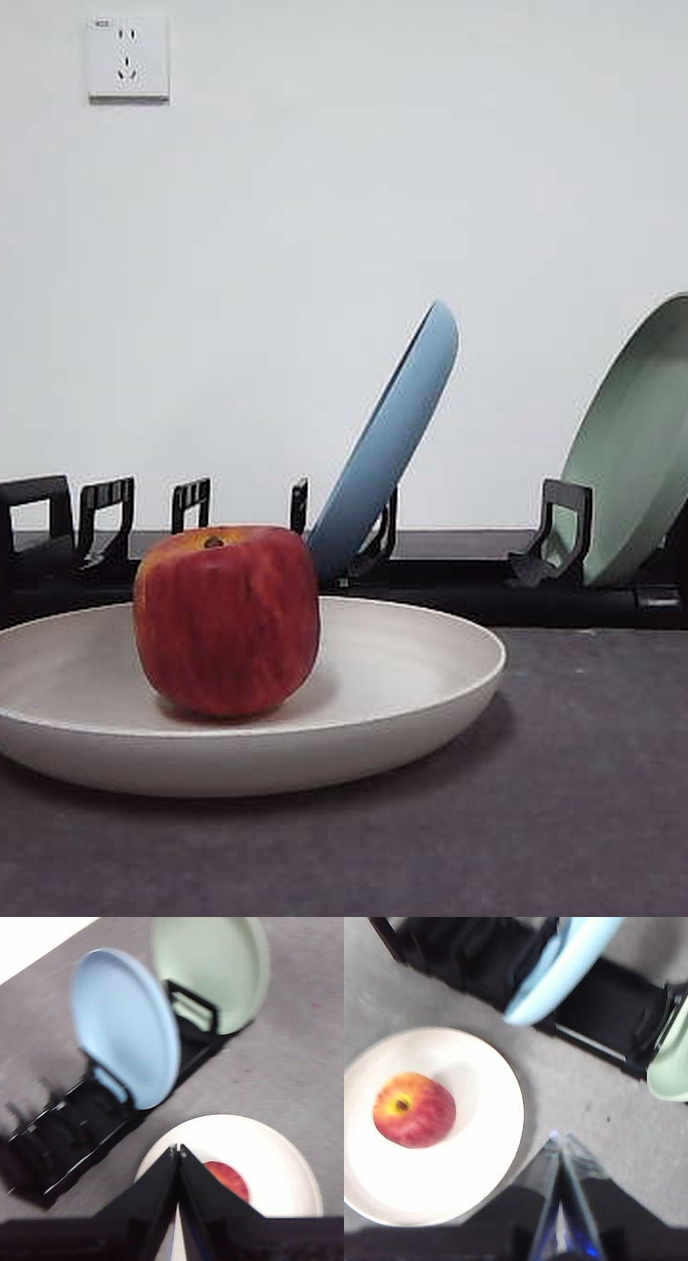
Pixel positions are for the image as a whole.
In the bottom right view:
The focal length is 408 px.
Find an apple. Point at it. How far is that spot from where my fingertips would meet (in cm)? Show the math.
Where the fingertips would meet: at (561, 1147), depth ≈ 13.4 cm
Apple: at (416, 1110), depth ≈ 36.6 cm
Ahead = object depth - fingertip depth = 36.6 - 13.4 = 23.2 cm
Right of the fingertips ≈ -13.0 cm
Down from the fingertips ≈ 1.2 cm
Distance = √(ahead² + right² + down²) = √(23.2² + (-13.0)² + 1.2²) = 26.6 cm
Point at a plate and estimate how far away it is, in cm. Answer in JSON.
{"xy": [468, 1142], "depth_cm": 42.2}
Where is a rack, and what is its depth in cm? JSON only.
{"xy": [483, 947], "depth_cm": 48.9}
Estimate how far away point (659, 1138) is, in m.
0.423
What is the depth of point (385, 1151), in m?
0.416
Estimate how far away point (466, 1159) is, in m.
0.413
